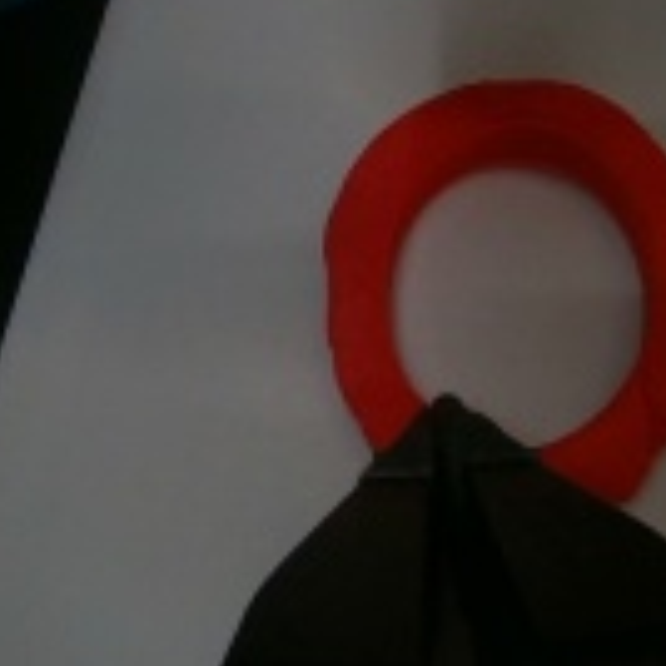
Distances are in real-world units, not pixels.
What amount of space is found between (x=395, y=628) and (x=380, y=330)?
0.074 m

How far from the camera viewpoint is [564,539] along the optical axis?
0.092m

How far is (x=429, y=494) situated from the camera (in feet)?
0.367

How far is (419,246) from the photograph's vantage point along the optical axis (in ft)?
0.531

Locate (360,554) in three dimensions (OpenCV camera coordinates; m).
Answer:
(0.003, 0.020, 0.095)

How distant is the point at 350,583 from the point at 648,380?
75 mm

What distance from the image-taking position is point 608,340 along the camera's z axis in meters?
0.148

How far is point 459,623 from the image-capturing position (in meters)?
0.127

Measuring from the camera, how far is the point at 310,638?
8.0 cm

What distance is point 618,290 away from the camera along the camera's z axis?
152 mm

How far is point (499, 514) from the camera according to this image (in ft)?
0.328

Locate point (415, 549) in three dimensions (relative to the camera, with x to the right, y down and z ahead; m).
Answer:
(0.010, 0.020, 0.096)

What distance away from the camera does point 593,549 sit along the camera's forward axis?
0.088m

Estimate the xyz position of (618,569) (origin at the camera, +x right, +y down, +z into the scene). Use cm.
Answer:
(3.2, 2.0, 8.3)
